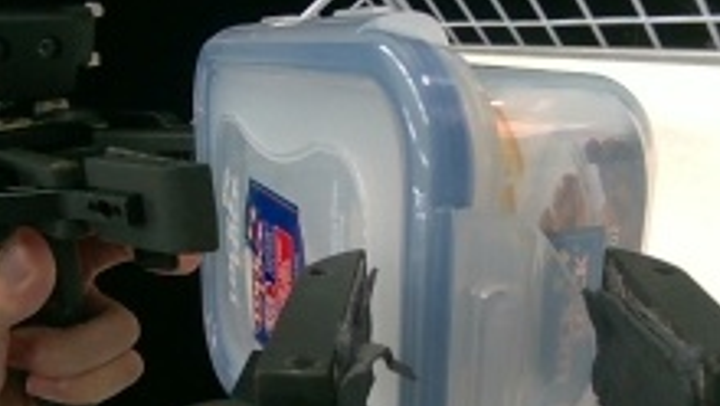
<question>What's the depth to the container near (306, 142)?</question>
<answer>15.1 centimetres</answer>
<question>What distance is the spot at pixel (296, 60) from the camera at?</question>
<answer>14.9 centimetres</answer>
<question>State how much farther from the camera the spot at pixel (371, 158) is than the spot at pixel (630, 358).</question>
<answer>2.8 centimetres</answer>
